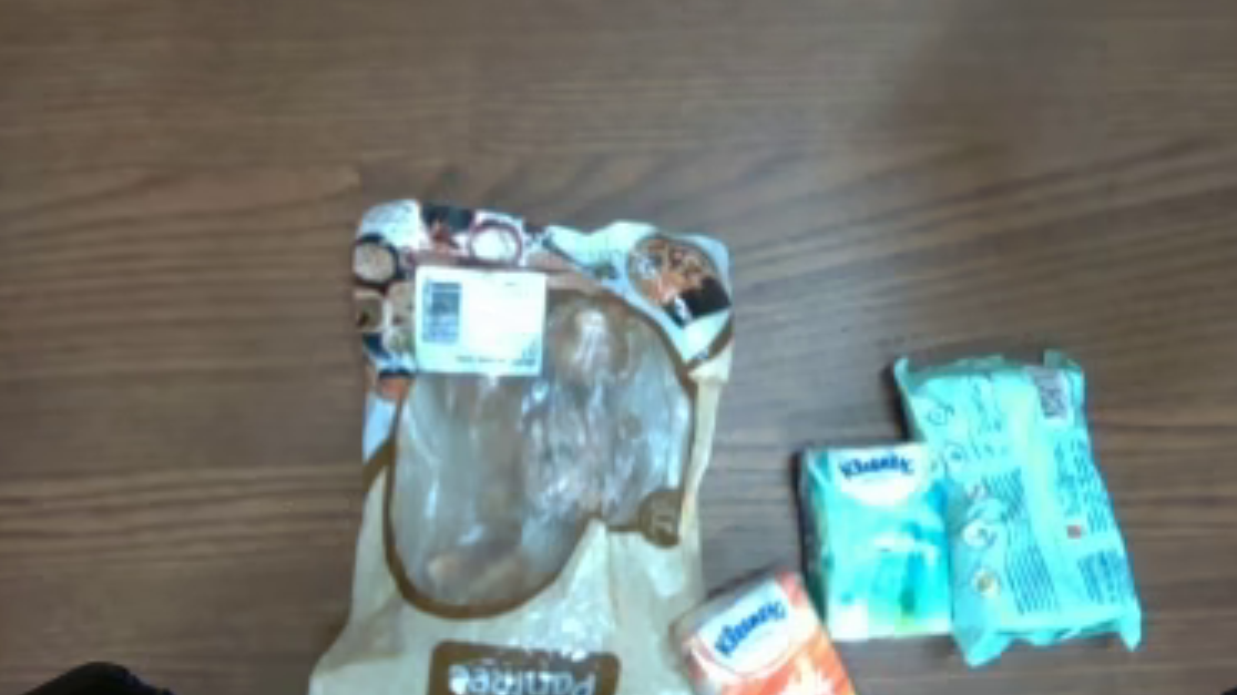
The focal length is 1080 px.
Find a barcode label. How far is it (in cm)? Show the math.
Pixel: (477, 307)
Endpoints: (417, 320), (543, 320)
Apparent span = 543 − 417 = 126 px
Actual span ≈ 4.7 cm
Distance = focal length × actual span ÷ apparent span = 1080 × 4.7 ÷ 126 = 40.3 cm
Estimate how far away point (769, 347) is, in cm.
45.1
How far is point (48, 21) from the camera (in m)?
0.45
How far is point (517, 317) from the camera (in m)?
0.41
